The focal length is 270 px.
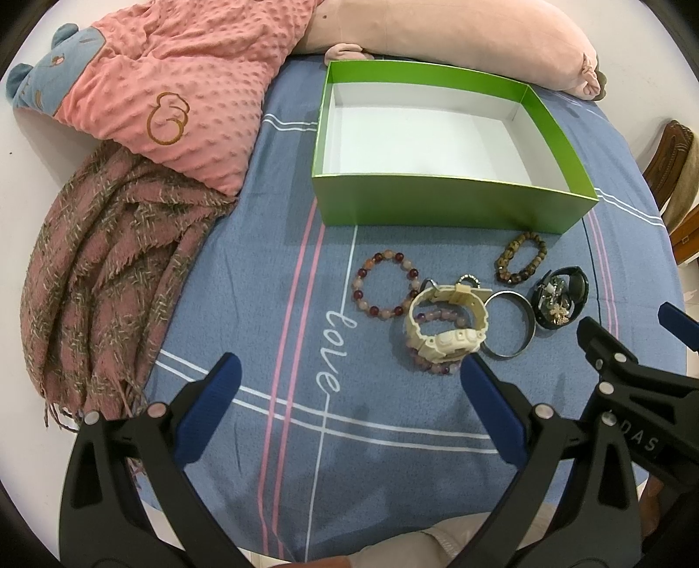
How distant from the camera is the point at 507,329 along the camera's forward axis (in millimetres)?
210

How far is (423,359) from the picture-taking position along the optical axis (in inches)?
7.96

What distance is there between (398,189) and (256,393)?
20.2 centimetres

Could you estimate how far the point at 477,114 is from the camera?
0.302 m

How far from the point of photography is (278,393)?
0.203m

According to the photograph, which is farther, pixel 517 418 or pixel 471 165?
pixel 471 165

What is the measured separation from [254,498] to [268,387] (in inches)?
4.40

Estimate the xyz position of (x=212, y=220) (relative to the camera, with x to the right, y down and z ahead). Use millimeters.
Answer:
(-143, -60, 250)

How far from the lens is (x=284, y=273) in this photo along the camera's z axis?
239 mm

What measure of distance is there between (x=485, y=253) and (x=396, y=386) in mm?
149

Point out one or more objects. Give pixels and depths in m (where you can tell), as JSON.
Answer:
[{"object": "metal bangle", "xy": [509, 329]}, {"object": "pink dotted blanket", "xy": [174, 96], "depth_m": 0.174}, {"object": "black band", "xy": [558, 297]}, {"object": "fringed woven scarf", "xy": [96, 271]}, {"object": "brown bead bracelet", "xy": [519, 258]}, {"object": "cream watch", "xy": [445, 326]}]

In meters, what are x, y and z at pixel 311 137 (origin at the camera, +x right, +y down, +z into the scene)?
(-0.047, -0.174, 0.296)

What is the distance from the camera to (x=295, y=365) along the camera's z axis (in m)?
0.211

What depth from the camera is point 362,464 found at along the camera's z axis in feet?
0.590

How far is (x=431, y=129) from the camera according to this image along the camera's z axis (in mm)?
293

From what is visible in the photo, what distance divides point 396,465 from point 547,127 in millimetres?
403

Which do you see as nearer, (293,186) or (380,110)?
(293,186)

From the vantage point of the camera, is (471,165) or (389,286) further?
(471,165)
